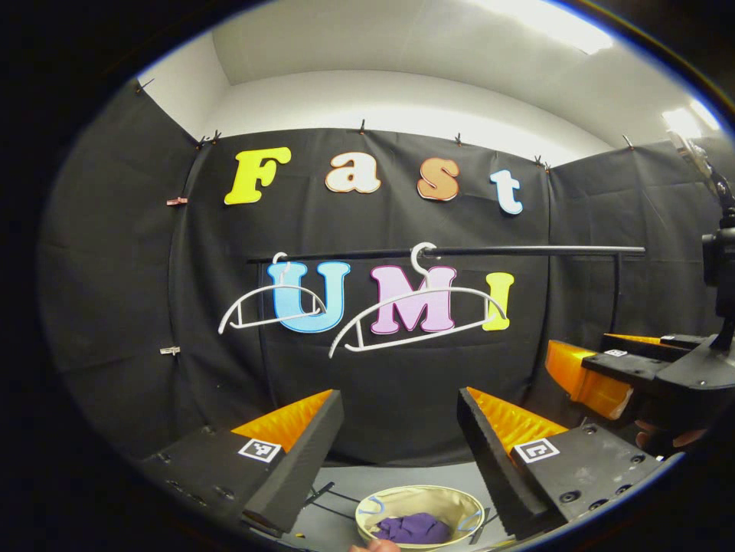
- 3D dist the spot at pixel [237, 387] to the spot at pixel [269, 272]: 0.617 m.
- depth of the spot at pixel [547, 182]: 1.127 m.
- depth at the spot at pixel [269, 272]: 0.955 m.
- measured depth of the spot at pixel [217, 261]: 0.940 m.
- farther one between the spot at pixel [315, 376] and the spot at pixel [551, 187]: The spot at pixel [551, 187].
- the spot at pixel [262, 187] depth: 1.001 m.
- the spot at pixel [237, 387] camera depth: 0.898 m.
